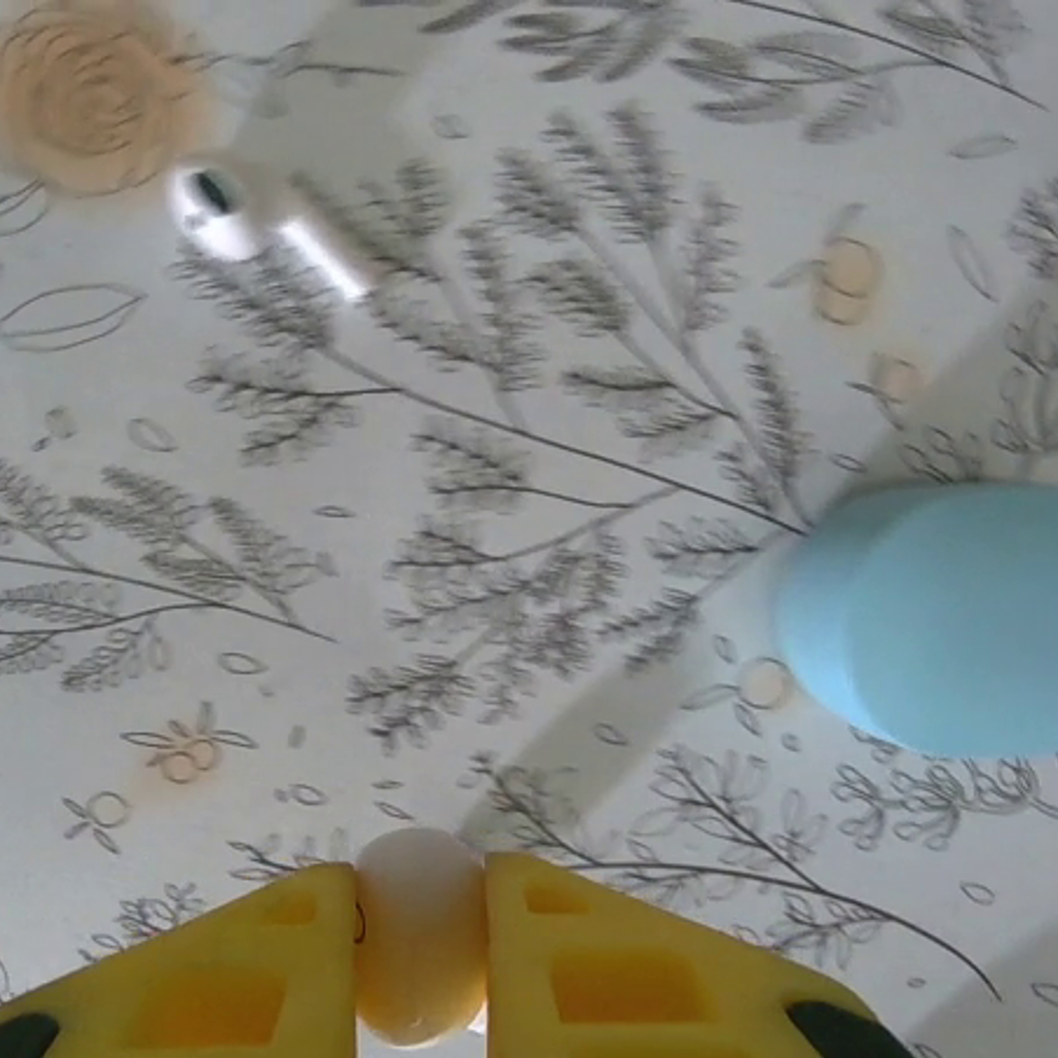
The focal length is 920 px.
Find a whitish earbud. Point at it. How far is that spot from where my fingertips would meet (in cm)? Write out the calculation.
Where the fingertips would meet: pixel (418, 909), depth ≈ 9.3 cm
Whitish earbud: pixel (216, 214), depth ≈ 11.9 cm
Forward = object depth − fingertip depth = 11.9 − 9.3 = 2.6 cm
Right of the fingertips ≈ -2.6 cm
Down from the fingertips ≈ -8.1 cm
Distance = √(forward² + right² + down²) = √(2.6² + (-2.6)² + (-8.1)²) = 8.9 cm
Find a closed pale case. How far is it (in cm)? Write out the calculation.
Location: (974, 614)
Edges: (959, 485), (959, 757)
Size in the image = 757 − 485 = 272 px
Real size ≈ 3.9 cm
Distance from the camera = focal length × real size / size in the image = 920 × 3.9 / 272 = 13.2 cm
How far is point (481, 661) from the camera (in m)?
0.147
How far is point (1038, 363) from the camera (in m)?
0.154
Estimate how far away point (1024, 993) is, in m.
0.167
